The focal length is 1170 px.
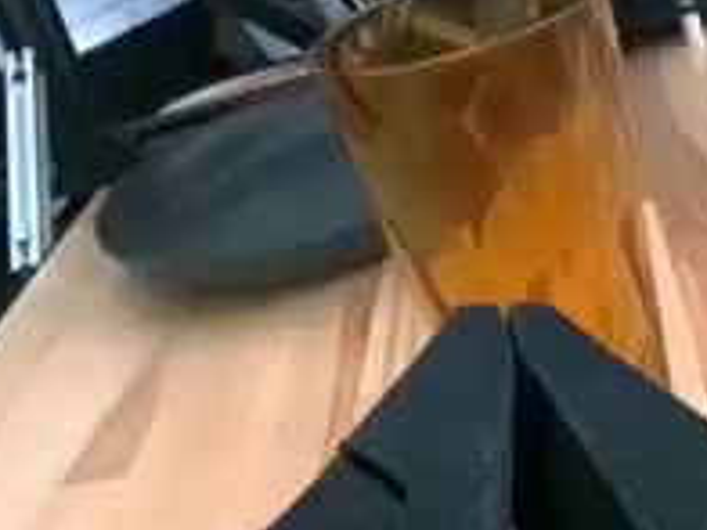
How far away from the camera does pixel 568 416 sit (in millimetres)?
81

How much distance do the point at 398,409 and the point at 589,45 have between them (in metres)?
0.240

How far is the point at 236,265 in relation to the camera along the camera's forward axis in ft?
1.893

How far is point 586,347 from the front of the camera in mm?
95

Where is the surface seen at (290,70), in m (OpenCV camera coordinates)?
(-0.048, -0.152, 0.902)

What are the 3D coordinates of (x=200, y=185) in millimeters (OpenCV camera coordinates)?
(-94, -50, 729)

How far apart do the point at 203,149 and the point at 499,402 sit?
0.678 meters

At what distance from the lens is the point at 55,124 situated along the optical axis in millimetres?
819

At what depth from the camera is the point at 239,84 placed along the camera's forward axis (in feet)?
3.033

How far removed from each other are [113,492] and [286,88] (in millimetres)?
440

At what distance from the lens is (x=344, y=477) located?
72 mm

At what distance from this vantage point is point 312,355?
52.3cm

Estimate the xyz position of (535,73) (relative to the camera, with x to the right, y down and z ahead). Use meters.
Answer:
(0.047, -0.049, 0.295)

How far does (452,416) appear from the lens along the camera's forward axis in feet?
0.264

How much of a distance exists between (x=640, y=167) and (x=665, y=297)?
130mm

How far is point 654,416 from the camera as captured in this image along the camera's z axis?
0.264 ft
